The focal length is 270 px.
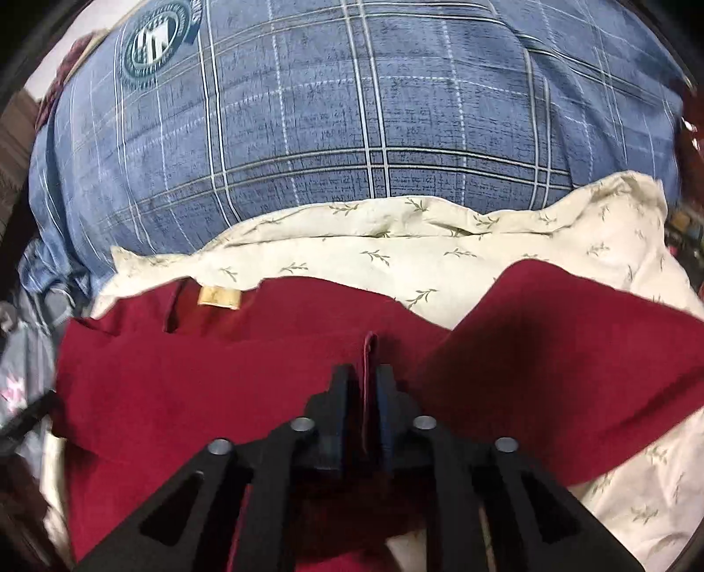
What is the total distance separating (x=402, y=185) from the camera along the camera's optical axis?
22.0 cm

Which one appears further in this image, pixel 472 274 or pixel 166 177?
pixel 166 177

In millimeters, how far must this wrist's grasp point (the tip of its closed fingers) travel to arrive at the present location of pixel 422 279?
99

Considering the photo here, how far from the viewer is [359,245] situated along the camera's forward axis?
0.748 feet

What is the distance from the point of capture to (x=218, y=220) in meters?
0.255

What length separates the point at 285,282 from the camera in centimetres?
20.4

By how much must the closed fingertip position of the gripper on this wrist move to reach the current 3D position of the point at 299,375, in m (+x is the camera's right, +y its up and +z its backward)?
(-0.033, -0.005, -0.018)

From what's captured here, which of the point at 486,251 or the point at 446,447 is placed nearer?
the point at 446,447

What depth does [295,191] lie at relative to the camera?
23.3cm

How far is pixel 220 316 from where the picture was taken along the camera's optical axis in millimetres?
203

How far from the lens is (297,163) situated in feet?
0.709

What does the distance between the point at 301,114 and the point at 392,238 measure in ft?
0.458

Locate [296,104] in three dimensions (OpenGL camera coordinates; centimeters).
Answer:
(-5.3, 17.2, -18.8)

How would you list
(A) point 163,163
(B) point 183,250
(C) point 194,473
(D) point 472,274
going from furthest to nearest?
(B) point 183,250, (A) point 163,163, (D) point 472,274, (C) point 194,473

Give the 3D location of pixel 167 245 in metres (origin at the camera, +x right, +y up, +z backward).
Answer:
(-0.237, 0.069, -0.275)

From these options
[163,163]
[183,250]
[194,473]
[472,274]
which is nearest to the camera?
[194,473]

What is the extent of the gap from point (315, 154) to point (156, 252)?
0.802ft

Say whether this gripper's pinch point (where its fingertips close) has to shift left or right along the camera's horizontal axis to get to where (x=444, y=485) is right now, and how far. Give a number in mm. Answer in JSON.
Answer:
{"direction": "right", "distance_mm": 20}

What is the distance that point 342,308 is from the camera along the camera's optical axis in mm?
184

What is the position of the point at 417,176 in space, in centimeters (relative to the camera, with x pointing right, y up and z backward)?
(5.2, 10.7, -21.3)

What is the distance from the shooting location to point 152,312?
20.8 cm

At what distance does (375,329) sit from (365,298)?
2.8cm

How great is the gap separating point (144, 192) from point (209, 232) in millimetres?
110

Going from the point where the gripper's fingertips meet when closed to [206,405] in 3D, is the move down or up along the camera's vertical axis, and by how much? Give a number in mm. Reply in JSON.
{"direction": "down", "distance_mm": 29}

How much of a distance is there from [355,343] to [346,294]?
0.047 meters

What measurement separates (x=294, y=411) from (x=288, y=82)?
0.840 feet

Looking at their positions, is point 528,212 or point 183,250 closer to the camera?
point 528,212
